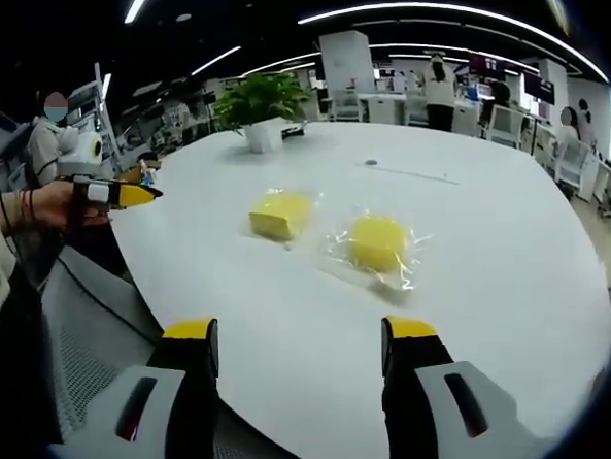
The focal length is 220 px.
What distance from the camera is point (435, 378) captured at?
0.163ft

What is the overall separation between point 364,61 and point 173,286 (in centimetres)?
574.5

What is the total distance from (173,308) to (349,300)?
10.10 inches

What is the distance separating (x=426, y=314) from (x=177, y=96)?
657.9 centimetres

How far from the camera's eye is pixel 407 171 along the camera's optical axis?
0.51 meters

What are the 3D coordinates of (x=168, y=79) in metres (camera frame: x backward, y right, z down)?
(-3.902, -3.621, -3.984)

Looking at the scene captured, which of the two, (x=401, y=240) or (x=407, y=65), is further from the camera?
(x=407, y=65)

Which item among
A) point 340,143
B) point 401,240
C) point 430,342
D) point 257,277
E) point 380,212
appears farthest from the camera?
point 340,143

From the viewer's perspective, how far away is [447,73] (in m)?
1.64

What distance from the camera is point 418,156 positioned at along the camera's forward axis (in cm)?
59.2

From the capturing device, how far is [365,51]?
3795 mm

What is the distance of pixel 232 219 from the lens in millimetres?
450

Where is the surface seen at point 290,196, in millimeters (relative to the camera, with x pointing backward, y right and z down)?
(-402, -29, -61)

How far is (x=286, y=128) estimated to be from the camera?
99.8cm

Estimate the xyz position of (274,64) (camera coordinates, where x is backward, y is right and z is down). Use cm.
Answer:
(-454.7, -79.1, -439.7)

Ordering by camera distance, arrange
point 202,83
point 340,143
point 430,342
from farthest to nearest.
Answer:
point 202,83
point 340,143
point 430,342

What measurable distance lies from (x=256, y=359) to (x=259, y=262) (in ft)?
0.52

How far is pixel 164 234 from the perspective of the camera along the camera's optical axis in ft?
1.48

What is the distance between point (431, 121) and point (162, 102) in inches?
240.44

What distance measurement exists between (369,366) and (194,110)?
21.016 ft

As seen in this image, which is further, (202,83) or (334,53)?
(202,83)

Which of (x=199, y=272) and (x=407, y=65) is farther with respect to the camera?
(x=407, y=65)

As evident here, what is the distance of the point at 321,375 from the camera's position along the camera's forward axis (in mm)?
182
